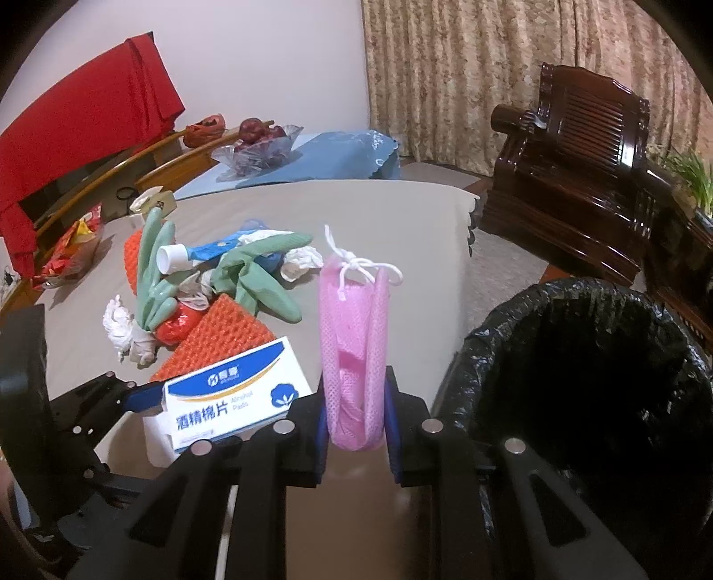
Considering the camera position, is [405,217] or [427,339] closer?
[427,339]

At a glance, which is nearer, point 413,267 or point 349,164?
point 413,267

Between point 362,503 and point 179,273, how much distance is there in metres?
0.255

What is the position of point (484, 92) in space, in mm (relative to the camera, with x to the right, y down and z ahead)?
(906, -1508, 1351)

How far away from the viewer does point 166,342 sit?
22.5 centimetres

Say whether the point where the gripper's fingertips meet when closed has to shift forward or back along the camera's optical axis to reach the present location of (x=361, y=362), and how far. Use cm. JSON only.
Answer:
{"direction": "back", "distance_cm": 1.9}

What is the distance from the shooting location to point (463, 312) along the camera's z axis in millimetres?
240

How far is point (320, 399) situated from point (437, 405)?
11.1 centimetres

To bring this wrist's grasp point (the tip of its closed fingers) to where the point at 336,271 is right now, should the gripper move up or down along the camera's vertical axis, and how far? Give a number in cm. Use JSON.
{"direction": "up", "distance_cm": 5.2}

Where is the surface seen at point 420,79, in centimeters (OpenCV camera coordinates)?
(50.4, -177.9, 158.5)

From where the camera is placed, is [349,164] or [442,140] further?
[442,140]

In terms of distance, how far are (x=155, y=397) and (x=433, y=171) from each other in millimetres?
2185

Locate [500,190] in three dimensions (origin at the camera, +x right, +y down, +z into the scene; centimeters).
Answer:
(64.2, -51.1, 103.1)

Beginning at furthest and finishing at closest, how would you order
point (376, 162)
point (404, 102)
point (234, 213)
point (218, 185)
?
point (404, 102)
point (376, 162)
point (218, 185)
point (234, 213)

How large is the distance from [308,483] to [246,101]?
6.767 ft

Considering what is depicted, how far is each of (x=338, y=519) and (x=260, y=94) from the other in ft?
7.020

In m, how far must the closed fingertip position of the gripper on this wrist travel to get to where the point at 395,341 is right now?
0.097

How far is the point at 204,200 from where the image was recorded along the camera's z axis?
562 millimetres

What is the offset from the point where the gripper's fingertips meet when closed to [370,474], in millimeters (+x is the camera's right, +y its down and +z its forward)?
(8, 70, 19)

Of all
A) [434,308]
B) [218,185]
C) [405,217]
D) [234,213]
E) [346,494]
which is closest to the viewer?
[346,494]

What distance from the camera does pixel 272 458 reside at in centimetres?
6.2

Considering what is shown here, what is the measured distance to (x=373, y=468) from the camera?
151 mm

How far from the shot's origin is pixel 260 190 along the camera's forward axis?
0.526 metres

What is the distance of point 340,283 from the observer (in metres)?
0.125

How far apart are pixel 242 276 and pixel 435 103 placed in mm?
2231

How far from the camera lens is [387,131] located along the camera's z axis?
6.985ft

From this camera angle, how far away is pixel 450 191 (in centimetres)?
42.2
